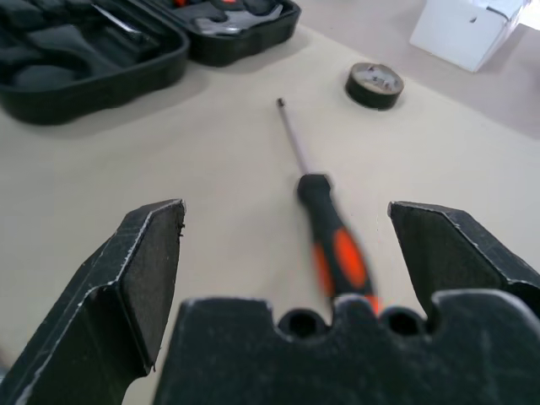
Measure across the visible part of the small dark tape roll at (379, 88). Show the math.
Actual size ≈ 4.9 cm
Edge pixels: (349, 73), (398, 97)
Apparent size = √((398 − 349)² + (97 − 73)²) = 55 px
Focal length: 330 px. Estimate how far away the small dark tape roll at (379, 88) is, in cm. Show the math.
Depth = focal length × actual size / apparent size = 330 × 4.9 / 55 = 29.4 cm
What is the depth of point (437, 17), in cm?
38.0
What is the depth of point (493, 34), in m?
0.357
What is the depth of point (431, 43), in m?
0.394
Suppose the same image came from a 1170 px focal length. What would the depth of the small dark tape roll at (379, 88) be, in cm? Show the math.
Depth = focal length × actual size / apparent size = 1170 × 4.9 / 55 = 104.2 cm
